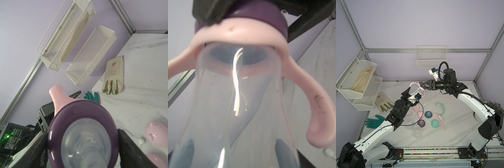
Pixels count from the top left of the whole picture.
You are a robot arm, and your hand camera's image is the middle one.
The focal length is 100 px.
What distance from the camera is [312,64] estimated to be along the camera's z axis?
1.774ft

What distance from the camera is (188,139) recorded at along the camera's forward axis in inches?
1.93

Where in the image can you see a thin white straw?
(236,89)

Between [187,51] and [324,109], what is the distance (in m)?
0.095

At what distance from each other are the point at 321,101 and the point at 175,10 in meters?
0.523

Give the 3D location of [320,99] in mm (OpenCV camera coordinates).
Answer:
(43, 9, 75)

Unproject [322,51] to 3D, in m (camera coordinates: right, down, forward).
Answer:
(0.329, -0.144, 0.553)

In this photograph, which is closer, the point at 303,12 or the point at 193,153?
the point at 193,153

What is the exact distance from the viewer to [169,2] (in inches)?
13.80

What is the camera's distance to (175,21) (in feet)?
1.214

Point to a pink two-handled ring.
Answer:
(240,34)

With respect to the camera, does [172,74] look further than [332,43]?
No

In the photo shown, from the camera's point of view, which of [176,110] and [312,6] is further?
[176,110]

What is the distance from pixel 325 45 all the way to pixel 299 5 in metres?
0.566

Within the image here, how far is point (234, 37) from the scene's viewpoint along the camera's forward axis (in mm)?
51

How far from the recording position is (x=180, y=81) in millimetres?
406

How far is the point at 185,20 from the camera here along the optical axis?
0.384m

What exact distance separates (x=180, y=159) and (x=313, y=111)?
85mm

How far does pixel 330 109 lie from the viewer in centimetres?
7.3
